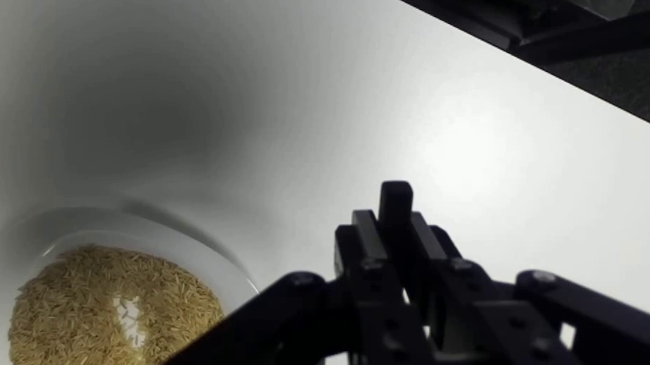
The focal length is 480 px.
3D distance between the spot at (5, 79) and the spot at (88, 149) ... 3 in.
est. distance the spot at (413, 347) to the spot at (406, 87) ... 11 in.
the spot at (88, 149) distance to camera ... 13 in.
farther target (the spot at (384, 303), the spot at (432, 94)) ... The spot at (432, 94).
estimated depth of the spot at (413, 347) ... 4 in.
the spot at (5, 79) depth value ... 13 in.
